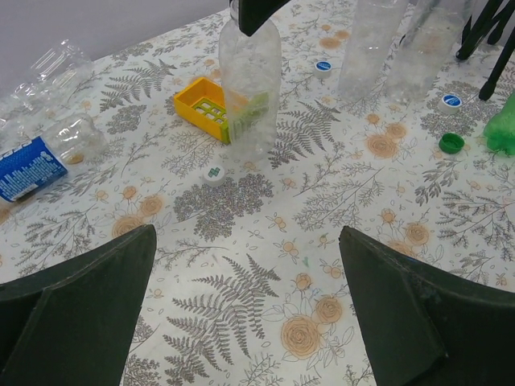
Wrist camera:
> Wider than 10 millimetres? I mean the small green cap at (451, 144). Return a boolean.
true
> whats closer to the camera the white cap at (449, 104) or the bottle at (378, 18)
the bottle
> Of the small green cap at (451, 144) and the blue label at (29, 168), which has the smaller depth?
the blue label
